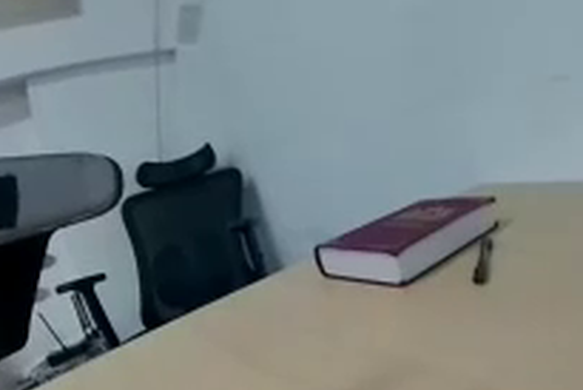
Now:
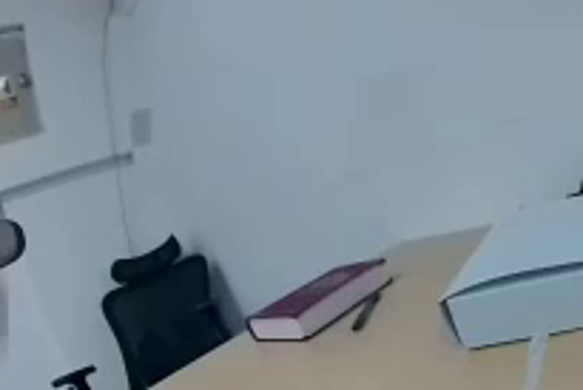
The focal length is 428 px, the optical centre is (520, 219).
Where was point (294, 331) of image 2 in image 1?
[387, 272]
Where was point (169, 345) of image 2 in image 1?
[186, 261]
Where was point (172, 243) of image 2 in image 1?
[206, 151]
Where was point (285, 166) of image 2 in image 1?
[354, 81]
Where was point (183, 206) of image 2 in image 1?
[224, 112]
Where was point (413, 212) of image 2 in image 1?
[504, 152]
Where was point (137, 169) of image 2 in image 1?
[179, 67]
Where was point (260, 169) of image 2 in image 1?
[321, 81]
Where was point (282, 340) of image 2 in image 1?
[365, 280]
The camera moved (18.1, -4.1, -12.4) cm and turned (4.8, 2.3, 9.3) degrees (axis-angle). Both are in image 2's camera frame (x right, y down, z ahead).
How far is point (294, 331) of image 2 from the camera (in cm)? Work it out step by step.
Same point in image 1: (387, 272)
Lens distortion: too large to triangulate
Depth ≈ 59.6 cm
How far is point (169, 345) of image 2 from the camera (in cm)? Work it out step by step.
Same point in image 1: (186, 261)
Lens distortion: too large to triangulate
Depth ≈ 142.8 cm
